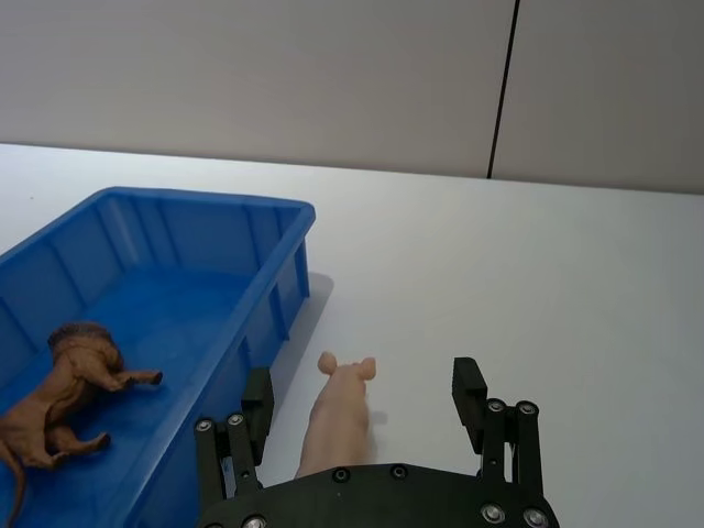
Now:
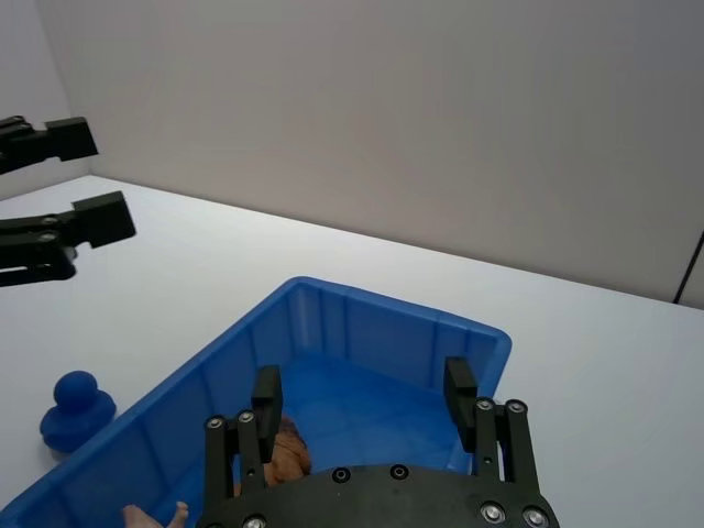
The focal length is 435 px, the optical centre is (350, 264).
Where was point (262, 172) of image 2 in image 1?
[84, 104]
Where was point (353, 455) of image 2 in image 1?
[182, 344]
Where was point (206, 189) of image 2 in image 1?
[25, 134]
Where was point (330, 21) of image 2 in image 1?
out of view
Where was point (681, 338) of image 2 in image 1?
[487, 201]
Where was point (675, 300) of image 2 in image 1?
[488, 175]
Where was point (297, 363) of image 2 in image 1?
[127, 278]
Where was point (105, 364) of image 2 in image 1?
out of view
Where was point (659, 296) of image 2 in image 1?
[472, 174]
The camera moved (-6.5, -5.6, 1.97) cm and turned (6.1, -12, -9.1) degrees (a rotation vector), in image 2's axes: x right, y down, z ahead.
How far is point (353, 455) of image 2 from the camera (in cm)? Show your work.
Same point in image 1: (182, 344)
Lens distortion: small
Corrected for the turn = (182, 344) rotated by (-6.1, 12, 9.1) degrees = (264, 367)
Shift in x = 264 - 353 = -89 px
Pixels from centre = 264 - 350 = -86 px
Depth = (focal length * move right - pixels from centre * move ahead) / shift = (435 * (-6.5) - (-86) * 1.97) / (-89) = (-2827.5 - (-169.42)) / (-89) = -2658.08 / (-89) = 29.9 cm
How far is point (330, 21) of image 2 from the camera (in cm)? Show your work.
Same point in image 1: out of view, so can't triangulate
Depth ≈ 47.9 cm
